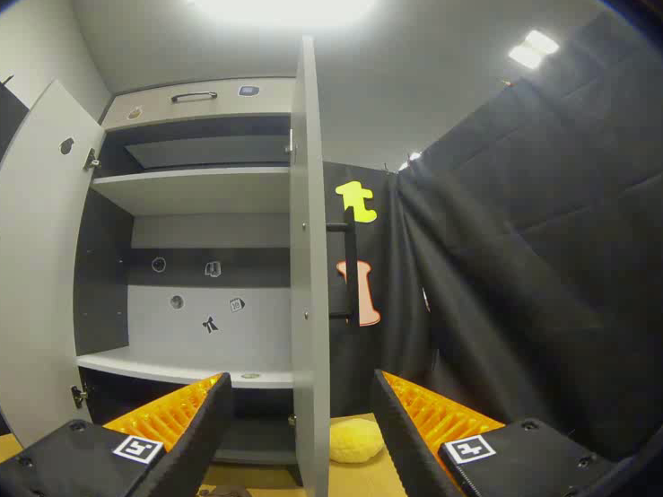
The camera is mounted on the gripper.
1. What's the range from the camera to the point at [344, 376] in centimeters?
109.2 cm
2. What distance separates the point at [268, 371] from the camera in centimeters?
51.1 cm
3. Work out whether the point at [69, 274] or the point at [438, 344] is the more distant one.
the point at [438, 344]
4. Check whether the point at [92, 175] lies at a greater depth than the point at [412, 442]. (yes/no)
yes
5. The point at [266, 449]: more than 20 cm from the lens or not? (yes/no)
yes
6. Find the distance between the point at [268, 371] and the point at [69, 274]. Use centimeters.
47.1 cm
